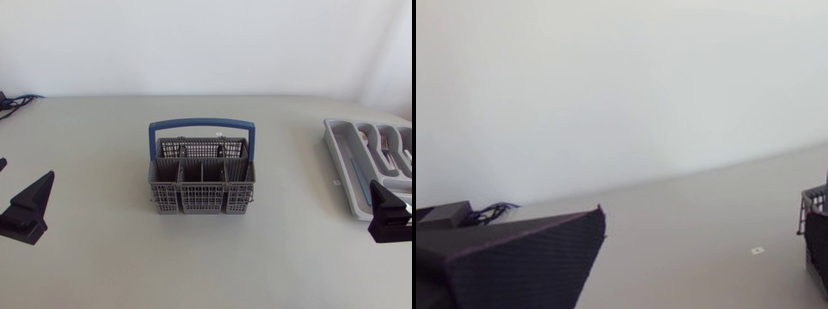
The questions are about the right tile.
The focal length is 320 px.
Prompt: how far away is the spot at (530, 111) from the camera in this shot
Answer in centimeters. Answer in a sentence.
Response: The z-distance from the camera to the spot at (530, 111) is 79.7 centimeters.

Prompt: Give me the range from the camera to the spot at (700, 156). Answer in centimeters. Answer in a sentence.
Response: From the lens, the spot at (700, 156) is about 79.8 centimeters away.

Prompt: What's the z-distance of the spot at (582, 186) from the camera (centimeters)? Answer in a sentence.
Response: The range from the camera to the spot at (582, 186) is 84.4 centimeters.

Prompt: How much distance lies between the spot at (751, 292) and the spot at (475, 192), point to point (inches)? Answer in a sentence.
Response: The direct distance between the spot at (751, 292) and the spot at (475, 192) works out to 31.5 inches.

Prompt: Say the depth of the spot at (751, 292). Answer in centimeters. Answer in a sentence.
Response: The spot at (751, 292) appears at a camera distance of 35.2 centimeters.

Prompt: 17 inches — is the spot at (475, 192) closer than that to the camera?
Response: No

